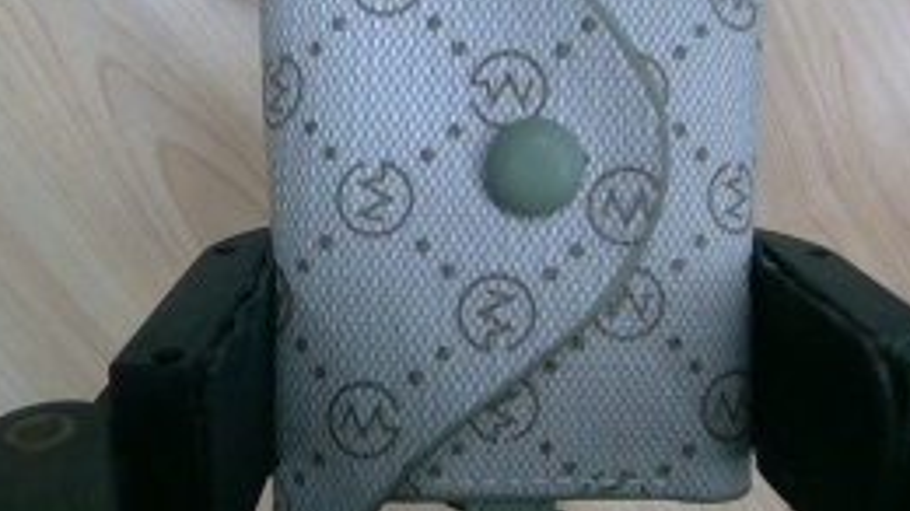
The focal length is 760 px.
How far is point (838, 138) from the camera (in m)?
0.29
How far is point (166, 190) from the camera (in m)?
0.23
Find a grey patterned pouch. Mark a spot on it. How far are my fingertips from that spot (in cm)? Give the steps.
Where the fingertips would meet: pixel (503, 274), depth ≈ 11.2 cm
Grey patterned pouch: pixel (509, 162), depth ≈ 7.3 cm
Forward = object depth − fingertip depth = 7.3 − 11.2 = -3.9 cm
Right of the fingertips ≈ -0.2 cm
Down from the fingertips ≈ -1.3 cm
Straight-line distance = √(forward² + right² + down²) = √((-3.9)² + (-0.2)² + (-1.3)²) = 4.1 cm
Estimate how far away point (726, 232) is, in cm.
7.8
